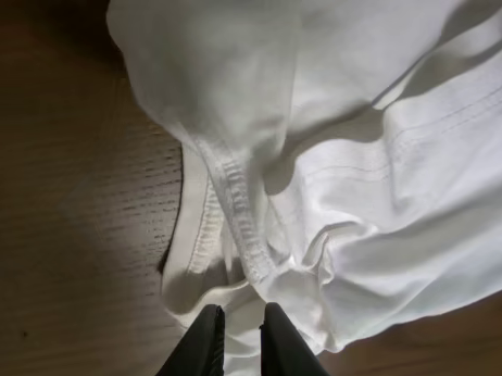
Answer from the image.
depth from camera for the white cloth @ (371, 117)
approx. 13.7 centimetres
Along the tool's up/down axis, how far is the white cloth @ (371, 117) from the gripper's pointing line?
up by 3.9 centimetres
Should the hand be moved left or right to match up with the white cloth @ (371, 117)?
right
